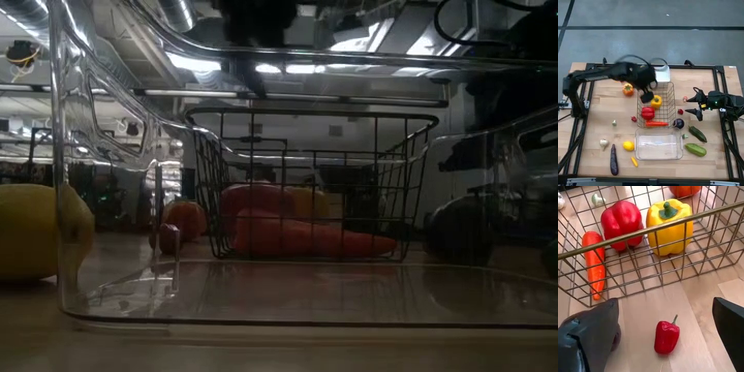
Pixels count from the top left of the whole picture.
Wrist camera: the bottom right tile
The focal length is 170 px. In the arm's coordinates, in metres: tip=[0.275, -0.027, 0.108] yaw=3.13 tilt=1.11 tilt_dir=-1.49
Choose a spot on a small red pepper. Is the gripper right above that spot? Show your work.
Small red pepper: pixel (666, 336)
Where the gripper would land: (676, 361)
Offset right in the picture ≈ -0.008 m
Offset up in the picture ≈ 0.019 m
Picture right, in the arm's axes = (cos(yaw), sin(yaw)) = (cos(3.13), sin(3.13)) = (-1.000, 0.012)
Picture up, in the arm's axes = (-sin(yaw), cos(yaw)) = (-0.012, -1.000)
Move = offset right × picture right + offset up × picture up = -0.008 × (-1.000, 0.012) + 0.019 × (-0.012, -1.000) = (0.008, -0.019) m
New position = tip + move = (0.275, -0.027) + (0.008, -0.019) = (0.283, -0.046) m
Distance to move = √(0.008² + (-0.019)²) = 0.021 m
Lined up (within 0.02 m)? 0.021 ≥ 0.02, so no
